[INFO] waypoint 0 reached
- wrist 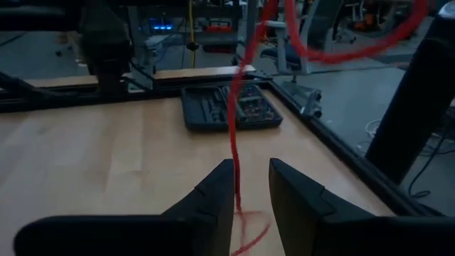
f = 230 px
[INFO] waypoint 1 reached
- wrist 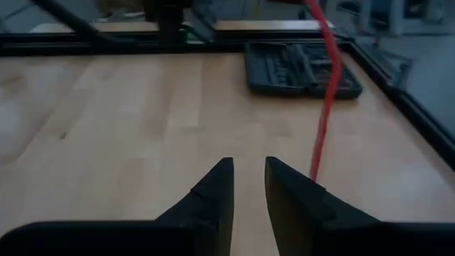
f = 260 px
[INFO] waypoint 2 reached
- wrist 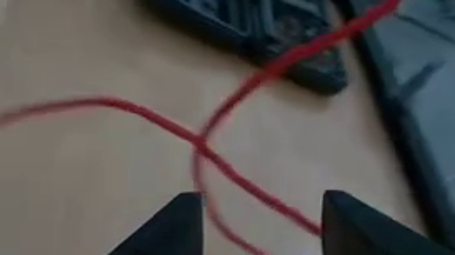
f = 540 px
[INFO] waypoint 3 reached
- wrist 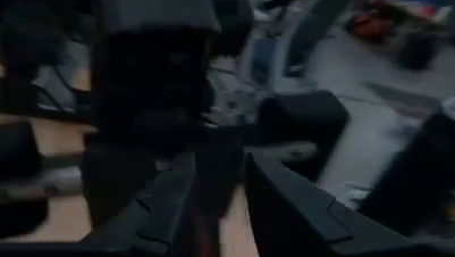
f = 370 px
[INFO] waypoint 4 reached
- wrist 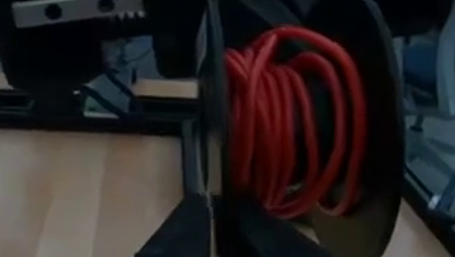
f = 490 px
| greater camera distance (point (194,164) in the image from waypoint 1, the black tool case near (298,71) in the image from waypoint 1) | The black tool case near (298,71) in the image from waypoint 1 |
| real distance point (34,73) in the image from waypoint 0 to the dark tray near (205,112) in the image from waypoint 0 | 299 cm |
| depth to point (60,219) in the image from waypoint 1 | 25 cm |
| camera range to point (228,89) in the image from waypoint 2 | 37 cm |
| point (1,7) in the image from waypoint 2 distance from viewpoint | 31 cm |
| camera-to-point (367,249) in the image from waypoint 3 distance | 6 cm |
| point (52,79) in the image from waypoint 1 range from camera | 44 cm |
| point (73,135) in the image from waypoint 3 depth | 54 cm |
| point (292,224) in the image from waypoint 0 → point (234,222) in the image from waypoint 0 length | 20 cm |
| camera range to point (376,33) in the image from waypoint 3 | 537 cm |
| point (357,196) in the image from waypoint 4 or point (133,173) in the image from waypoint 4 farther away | Point (133,173) in the image from waypoint 4 |
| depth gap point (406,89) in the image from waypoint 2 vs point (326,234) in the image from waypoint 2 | 36 cm |
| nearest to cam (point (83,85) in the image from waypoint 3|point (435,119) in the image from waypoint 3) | Point (83,85) in the image from waypoint 3 |
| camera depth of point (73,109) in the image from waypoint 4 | 55 cm |
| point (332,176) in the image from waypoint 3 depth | 238 cm |
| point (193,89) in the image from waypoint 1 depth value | 42 cm |
